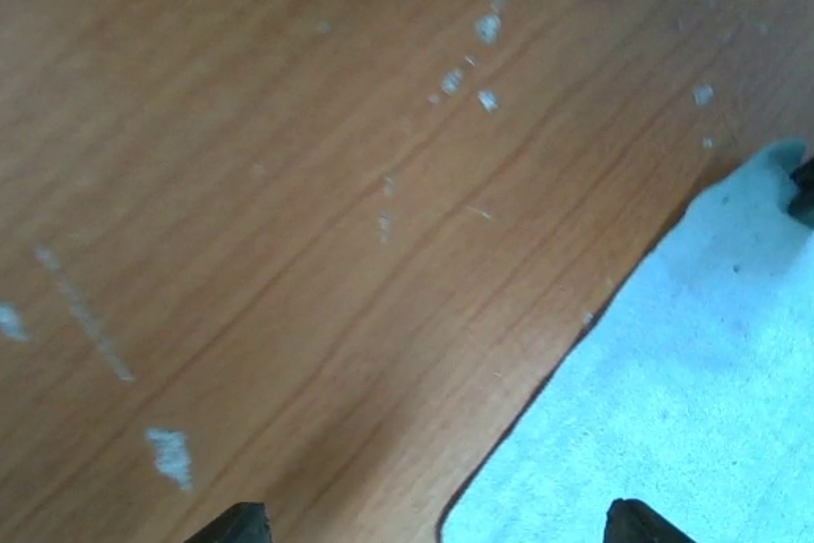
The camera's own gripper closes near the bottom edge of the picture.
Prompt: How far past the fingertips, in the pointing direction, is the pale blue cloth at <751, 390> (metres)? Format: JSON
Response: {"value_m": 0.065}

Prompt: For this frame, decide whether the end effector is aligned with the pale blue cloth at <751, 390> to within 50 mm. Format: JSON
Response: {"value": false}

